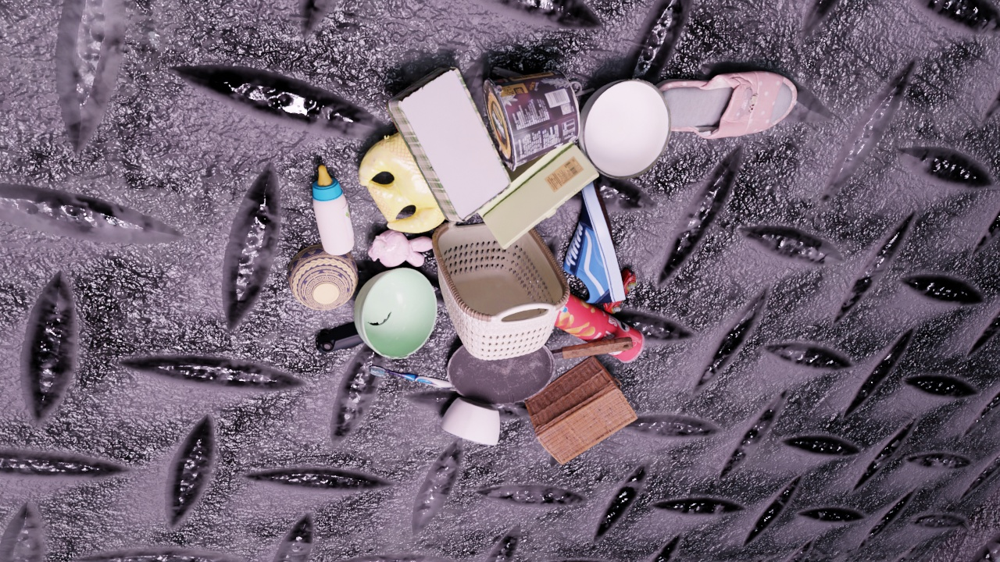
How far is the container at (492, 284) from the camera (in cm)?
114.9
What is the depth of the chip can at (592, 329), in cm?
135.8
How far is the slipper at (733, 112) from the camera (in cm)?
118.0
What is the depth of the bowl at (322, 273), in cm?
115.6
